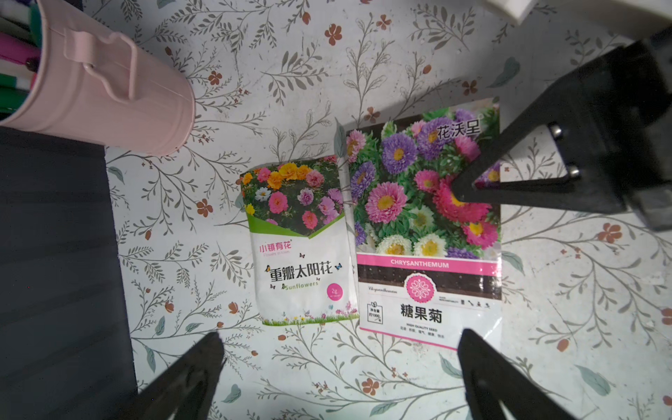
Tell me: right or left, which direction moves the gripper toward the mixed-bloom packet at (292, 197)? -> Left
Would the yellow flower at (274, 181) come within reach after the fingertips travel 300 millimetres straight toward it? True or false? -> True
